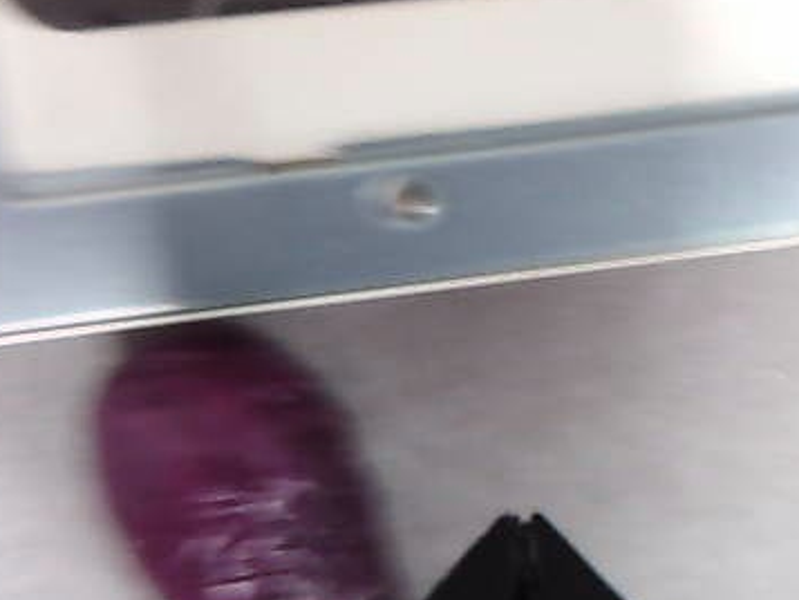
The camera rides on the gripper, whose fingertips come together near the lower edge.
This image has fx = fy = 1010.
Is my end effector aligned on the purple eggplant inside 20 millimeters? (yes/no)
No.

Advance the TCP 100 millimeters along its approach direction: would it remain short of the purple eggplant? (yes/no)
No.

